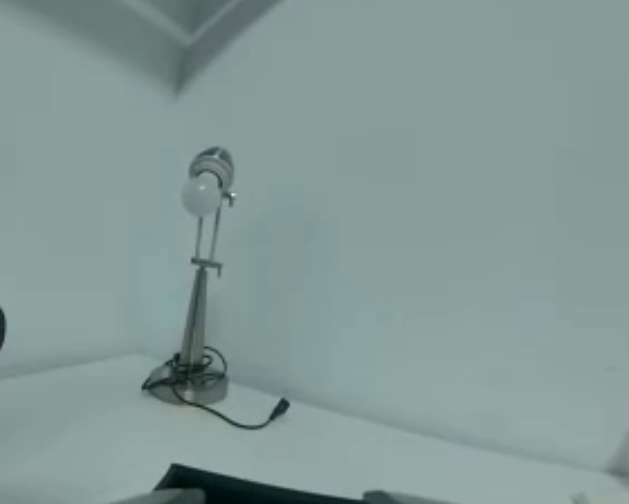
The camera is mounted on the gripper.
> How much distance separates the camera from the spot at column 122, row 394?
50.2 cm
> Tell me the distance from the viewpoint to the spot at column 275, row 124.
74.6 cm
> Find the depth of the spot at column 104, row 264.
69.6 cm
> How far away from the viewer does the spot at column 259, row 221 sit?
72.9 cm
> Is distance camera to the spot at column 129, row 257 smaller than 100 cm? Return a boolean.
true
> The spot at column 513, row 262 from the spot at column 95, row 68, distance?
91.6 cm
